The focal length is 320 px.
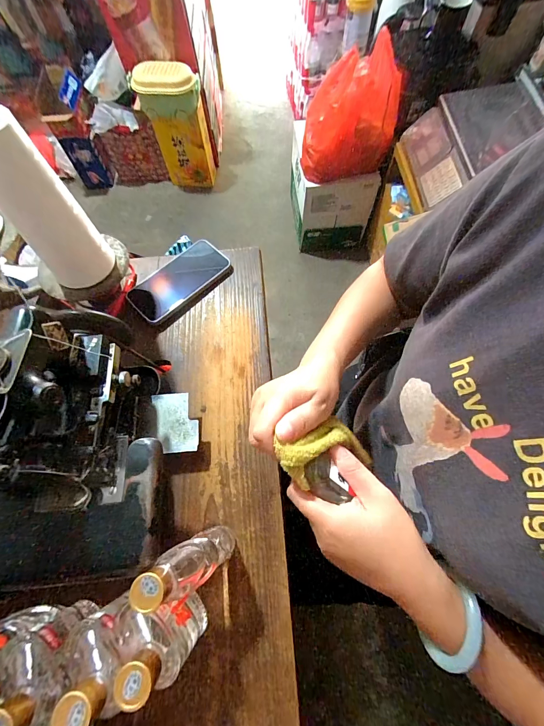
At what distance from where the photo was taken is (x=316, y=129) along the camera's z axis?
103.1cm

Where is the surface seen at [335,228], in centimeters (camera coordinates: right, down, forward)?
(27.4, -57.7, 135.4)

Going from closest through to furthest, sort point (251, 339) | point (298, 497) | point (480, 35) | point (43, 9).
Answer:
point (298, 497)
point (251, 339)
point (480, 35)
point (43, 9)

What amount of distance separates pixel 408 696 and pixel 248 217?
77.57 inches

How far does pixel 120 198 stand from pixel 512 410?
6.378ft

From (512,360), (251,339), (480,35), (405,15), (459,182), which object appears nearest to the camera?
(512,360)

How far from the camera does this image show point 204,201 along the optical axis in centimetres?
169.2

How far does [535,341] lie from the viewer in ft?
0.702

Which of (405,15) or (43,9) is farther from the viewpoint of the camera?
(43,9)

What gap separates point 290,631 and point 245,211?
1.762 m

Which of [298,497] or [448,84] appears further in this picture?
[448,84]

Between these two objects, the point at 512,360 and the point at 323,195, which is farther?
the point at 323,195

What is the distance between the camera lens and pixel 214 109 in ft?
5.215

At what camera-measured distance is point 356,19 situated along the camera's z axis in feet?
3.896

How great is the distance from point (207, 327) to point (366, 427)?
259 millimetres

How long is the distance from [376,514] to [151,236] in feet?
5.246

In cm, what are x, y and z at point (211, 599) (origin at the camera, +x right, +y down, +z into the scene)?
(-6.3, 24.7, 33.0)

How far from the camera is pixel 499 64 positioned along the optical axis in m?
1.050

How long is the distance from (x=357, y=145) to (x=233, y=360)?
40.21 inches

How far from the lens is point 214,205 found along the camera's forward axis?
5.582 ft

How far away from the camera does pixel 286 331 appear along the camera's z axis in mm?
1318

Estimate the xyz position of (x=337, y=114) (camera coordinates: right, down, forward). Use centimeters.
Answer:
(20.4, -76.8, 97.4)

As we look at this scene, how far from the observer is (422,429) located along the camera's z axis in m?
0.277
